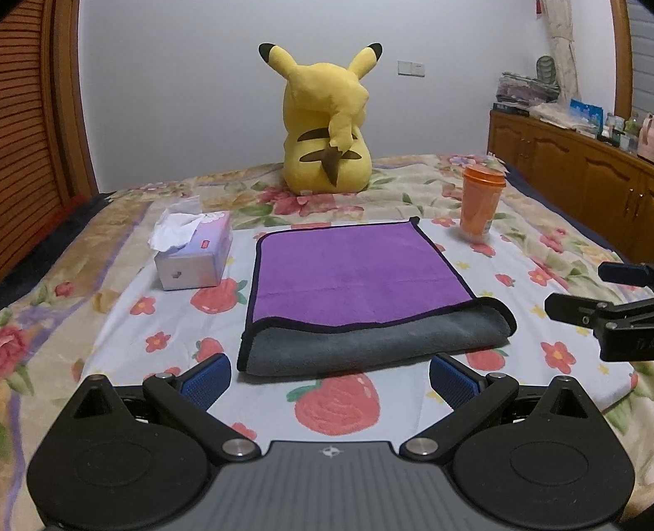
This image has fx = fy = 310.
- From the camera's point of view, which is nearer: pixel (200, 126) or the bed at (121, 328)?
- the bed at (121, 328)
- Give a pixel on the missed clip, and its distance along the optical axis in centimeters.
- This image doesn't seem to have a missed clip in it.
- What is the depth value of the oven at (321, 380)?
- No oven in view, so I can't say.
